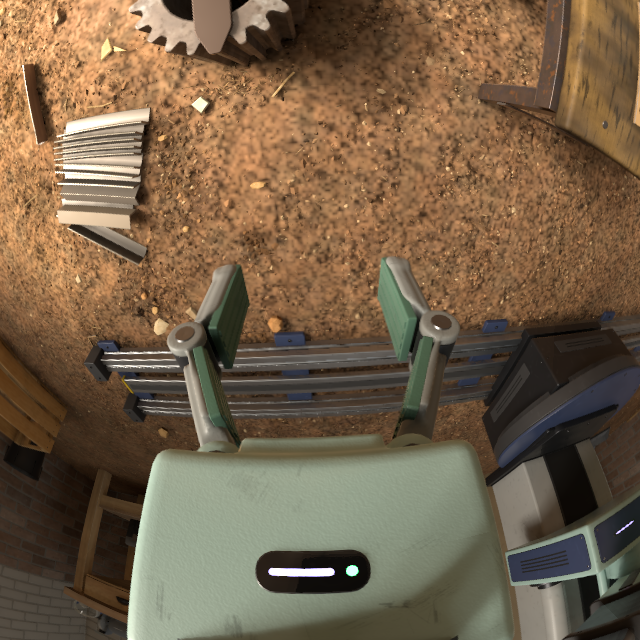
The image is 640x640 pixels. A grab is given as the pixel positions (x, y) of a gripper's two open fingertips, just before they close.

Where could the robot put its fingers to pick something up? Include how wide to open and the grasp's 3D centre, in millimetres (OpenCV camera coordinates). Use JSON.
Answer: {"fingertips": [[262, 319], [289, 322]], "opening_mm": 51, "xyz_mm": [-82, 1, 554]}

